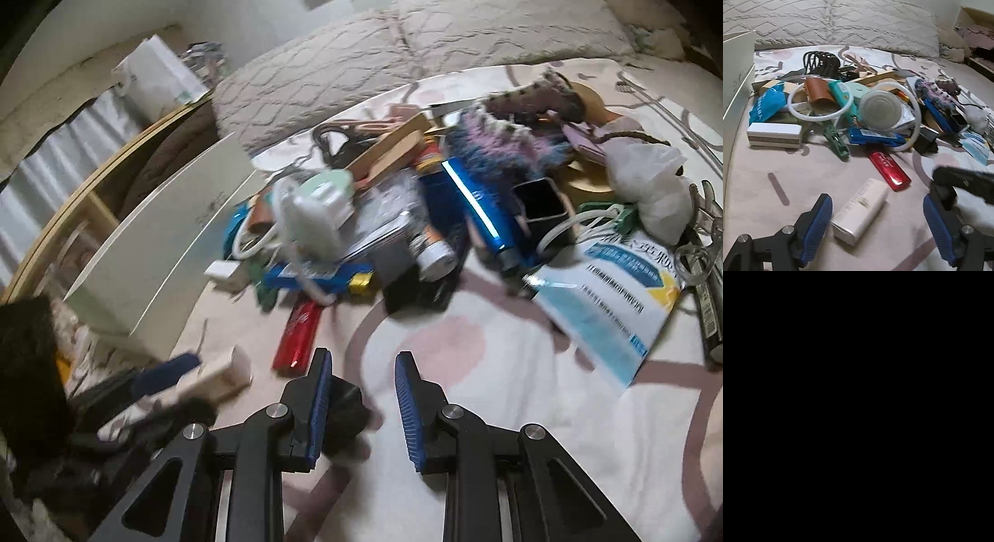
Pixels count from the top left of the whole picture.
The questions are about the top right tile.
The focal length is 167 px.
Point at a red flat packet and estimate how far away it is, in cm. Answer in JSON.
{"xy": [890, 167], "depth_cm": 17.0}
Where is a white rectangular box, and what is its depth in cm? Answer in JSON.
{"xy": [860, 208], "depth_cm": 11.3}
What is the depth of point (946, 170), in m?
0.153
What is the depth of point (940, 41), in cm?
96.9
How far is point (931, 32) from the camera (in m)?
0.774
